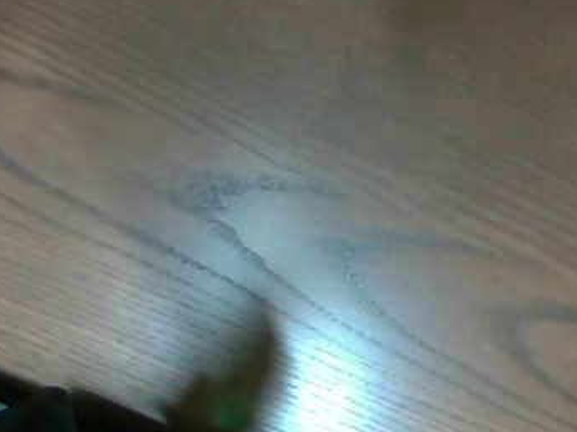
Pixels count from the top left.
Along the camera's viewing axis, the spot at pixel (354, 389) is 35 cm out.
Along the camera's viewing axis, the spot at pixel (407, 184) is 32 cm out.
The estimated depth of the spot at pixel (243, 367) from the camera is 36 cm.
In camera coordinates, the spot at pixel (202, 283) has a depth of 35 cm.
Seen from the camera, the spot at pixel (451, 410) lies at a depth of 34 cm.
